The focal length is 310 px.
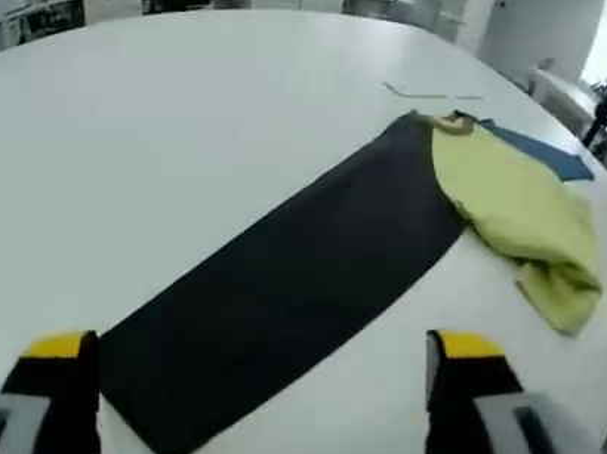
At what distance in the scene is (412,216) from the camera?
275 mm

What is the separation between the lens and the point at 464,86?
24.31 inches

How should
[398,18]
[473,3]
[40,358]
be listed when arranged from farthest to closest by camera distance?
[473,3] > [398,18] > [40,358]

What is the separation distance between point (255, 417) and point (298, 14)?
3.336 ft

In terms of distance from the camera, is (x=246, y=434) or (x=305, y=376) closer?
(x=246, y=434)

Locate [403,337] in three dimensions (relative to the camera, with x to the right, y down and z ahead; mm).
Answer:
(71, 77, 201)

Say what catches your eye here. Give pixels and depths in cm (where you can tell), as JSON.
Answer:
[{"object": "yellow garment", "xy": [526, 219], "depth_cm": 30.7}, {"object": "black strip", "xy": [274, 286], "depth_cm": 20.6}, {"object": "blue strip", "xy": [541, 153]}]

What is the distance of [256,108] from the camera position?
36.5cm

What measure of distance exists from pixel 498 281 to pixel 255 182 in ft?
0.810

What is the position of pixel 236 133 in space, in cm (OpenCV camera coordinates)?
(-7.2, -10.1, 32.2)

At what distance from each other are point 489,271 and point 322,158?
0.203m

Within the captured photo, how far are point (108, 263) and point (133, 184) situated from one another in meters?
0.087

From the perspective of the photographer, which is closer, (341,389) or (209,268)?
(341,389)

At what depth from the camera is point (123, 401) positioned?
134mm

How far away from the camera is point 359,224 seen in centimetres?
25.8

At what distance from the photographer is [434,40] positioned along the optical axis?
37.68 inches

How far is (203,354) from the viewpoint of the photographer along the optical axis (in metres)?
0.165

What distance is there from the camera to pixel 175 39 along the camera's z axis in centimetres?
53.5
